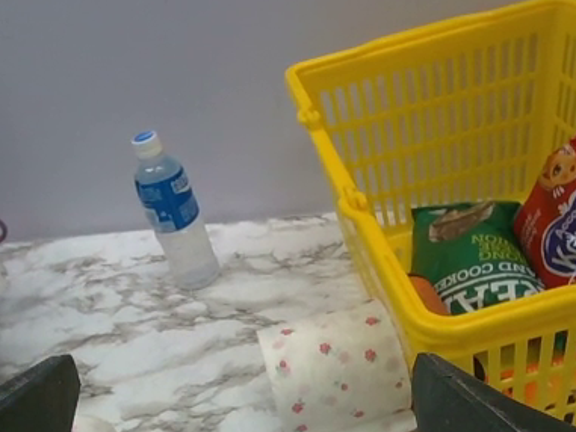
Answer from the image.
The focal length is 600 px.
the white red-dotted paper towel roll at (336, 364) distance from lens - 50 cm
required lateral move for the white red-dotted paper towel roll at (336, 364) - right
